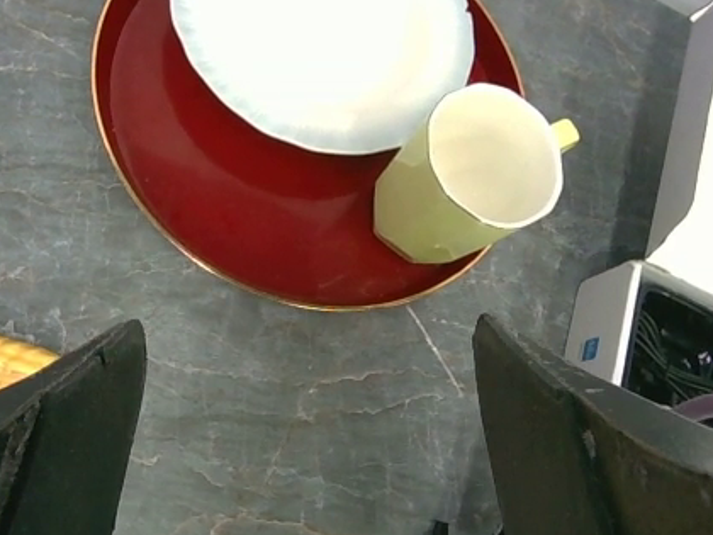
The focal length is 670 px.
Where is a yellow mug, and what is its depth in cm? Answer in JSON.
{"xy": [479, 174], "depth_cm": 38.1}
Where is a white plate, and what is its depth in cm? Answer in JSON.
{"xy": [320, 14], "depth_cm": 46.0}
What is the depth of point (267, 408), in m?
0.399
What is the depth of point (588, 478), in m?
0.088
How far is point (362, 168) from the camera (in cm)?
45.5
